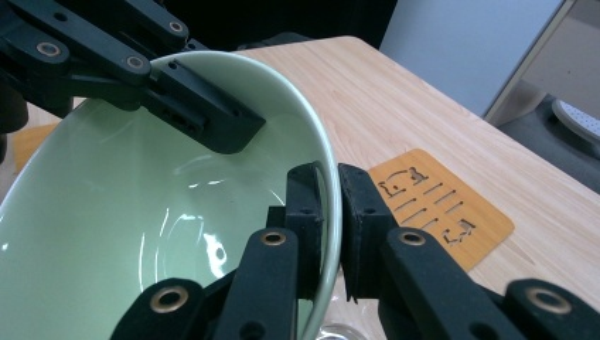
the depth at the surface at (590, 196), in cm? 38.7 centimeters
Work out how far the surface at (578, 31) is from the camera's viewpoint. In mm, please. 1123 millimeters
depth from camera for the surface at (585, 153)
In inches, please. 60.6 inches
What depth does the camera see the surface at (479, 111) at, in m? 1.488 meters
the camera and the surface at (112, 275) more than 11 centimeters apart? yes
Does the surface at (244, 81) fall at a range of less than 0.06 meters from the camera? no
